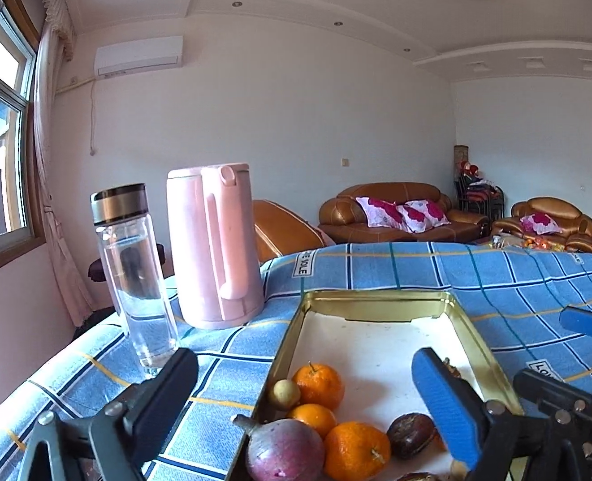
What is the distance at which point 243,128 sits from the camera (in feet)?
7.746

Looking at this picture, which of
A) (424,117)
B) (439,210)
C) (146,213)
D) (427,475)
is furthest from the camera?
(424,117)

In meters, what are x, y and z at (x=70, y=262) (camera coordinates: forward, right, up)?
(1.566, -1.729, -0.099)

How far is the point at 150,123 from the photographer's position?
76.95 inches

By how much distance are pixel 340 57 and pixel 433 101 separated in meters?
1.802

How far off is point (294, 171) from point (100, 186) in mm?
1821

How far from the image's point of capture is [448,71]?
3249mm

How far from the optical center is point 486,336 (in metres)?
0.273

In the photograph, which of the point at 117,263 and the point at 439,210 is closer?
the point at 117,263

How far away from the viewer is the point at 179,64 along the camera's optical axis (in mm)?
1887

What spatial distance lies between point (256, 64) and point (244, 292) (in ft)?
8.797

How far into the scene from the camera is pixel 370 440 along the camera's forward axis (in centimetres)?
12.9

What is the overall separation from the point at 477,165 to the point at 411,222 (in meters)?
2.390

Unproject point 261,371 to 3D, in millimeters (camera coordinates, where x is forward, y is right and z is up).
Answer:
(266, -38, -139)

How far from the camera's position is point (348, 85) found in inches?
109.97

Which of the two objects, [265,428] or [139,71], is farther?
[139,71]

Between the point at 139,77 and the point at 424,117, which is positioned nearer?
the point at 139,77

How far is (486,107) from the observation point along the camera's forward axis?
3239mm

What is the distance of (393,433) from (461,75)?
4973 millimetres

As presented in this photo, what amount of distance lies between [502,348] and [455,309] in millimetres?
84

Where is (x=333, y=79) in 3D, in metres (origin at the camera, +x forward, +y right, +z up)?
(2.691, 0.403, 1.827)

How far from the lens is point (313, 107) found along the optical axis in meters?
2.653

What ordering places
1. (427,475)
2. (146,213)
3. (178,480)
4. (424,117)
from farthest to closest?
(424,117) > (146,213) > (178,480) > (427,475)
